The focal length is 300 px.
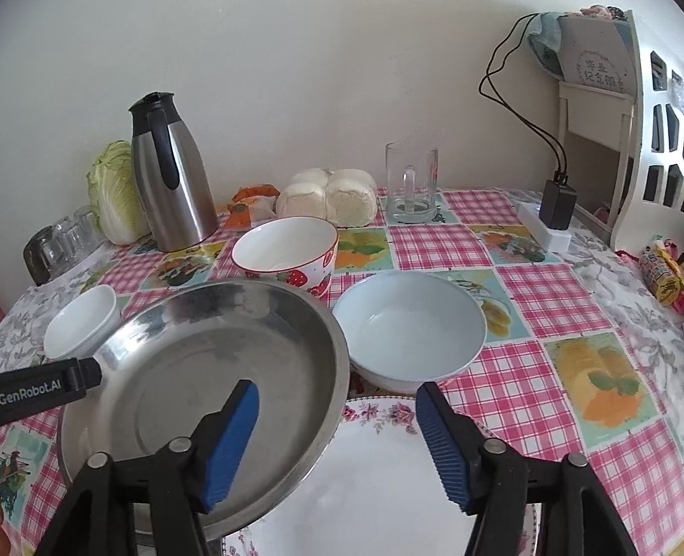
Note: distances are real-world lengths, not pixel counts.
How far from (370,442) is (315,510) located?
0.059m

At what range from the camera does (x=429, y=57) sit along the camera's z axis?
18.50 inches

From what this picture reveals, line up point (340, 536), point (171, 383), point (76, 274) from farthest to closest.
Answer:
point (76, 274), point (171, 383), point (340, 536)

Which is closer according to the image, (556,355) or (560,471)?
(560,471)

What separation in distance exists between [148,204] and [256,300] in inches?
12.93

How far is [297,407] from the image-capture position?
0.590 feet

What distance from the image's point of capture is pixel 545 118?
50.9 cm

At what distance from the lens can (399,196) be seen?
17.51 inches

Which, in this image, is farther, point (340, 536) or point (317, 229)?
point (317, 229)

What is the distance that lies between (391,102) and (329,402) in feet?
1.875

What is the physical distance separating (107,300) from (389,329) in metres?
0.312

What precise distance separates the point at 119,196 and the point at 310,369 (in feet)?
1.660

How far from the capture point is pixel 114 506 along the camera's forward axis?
0.139 ft

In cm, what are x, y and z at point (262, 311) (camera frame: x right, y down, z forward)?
(-6.7, 2.8, 24.9)

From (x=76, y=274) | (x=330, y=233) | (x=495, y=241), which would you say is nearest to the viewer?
(x=330, y=233)

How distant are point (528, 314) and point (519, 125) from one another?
504mm

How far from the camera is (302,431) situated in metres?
0.162

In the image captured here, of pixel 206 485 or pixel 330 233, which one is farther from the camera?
pixel 330 233

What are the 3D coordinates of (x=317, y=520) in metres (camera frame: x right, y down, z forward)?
(-0.014, 0.144, 0.138)

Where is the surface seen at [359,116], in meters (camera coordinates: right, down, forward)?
(0.037, -0.324, 0.546)

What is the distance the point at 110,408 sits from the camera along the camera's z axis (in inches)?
7.00

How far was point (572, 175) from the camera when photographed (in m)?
0.561

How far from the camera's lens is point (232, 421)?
0.082 meters
